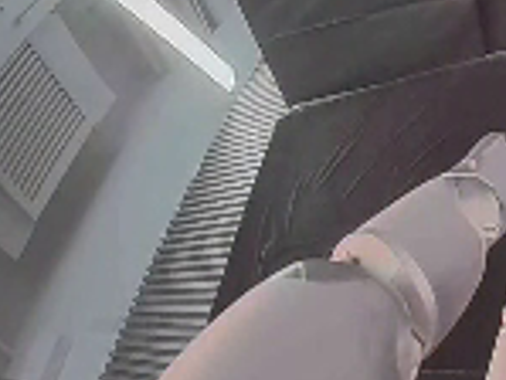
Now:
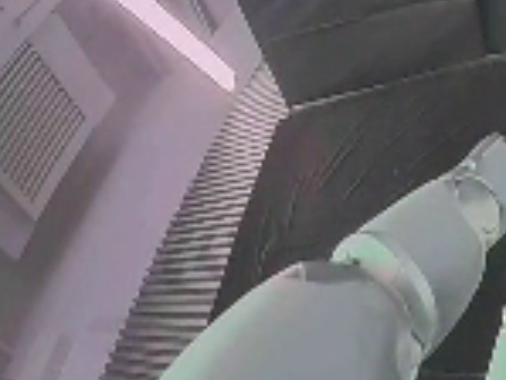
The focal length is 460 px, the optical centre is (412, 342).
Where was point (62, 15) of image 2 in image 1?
[62, 14]
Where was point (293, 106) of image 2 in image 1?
[292, 106]
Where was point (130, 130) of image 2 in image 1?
[130, 130]
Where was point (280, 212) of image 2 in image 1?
[279, 210]
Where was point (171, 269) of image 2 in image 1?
[171, 268]
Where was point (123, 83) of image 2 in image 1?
[123, 82]
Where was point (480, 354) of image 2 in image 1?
[480, 353]
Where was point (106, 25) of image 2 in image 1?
[106, 25]
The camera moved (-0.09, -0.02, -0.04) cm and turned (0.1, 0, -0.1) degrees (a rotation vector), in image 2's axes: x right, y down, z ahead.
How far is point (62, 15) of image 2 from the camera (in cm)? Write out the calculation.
In image 1: (62, 14)
Lens distortion: too large to triangulate
Depth by eye ≈ 153.7 cm
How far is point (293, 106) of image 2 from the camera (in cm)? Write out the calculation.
In image 1: (292, 106)
Lens distortion: too large to triangulate
Depth by eye ≈ 155.5 cm
